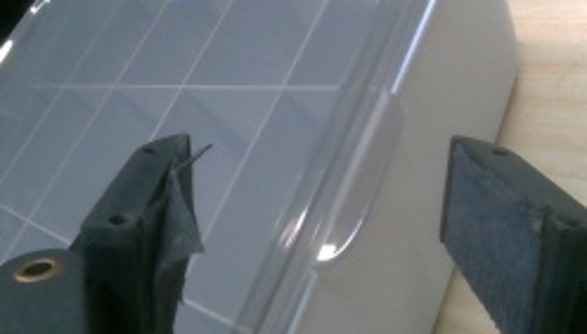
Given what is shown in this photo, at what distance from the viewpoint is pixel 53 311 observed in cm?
5.9

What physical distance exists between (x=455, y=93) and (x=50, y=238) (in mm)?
172

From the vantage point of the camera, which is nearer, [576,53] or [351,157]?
[351,157]

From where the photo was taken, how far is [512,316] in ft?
0.268

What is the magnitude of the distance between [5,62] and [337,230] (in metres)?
0.307

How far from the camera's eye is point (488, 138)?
0.186 metres

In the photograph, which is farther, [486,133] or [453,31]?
[486,133]

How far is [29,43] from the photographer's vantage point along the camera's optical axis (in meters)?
0.334

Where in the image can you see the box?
[221, 91]

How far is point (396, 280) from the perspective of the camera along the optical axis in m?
0.150

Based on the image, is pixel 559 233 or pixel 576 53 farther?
pixel 576 53

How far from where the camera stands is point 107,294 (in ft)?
0.236

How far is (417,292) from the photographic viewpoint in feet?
0.529

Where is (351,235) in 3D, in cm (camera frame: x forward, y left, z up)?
(12.4, -1.4, -1.6)

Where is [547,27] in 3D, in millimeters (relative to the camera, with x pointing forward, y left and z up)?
(208, -102, 56)

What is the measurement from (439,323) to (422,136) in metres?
0.068

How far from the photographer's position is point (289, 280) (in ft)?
0.391

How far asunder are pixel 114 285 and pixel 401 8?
0.357 feet
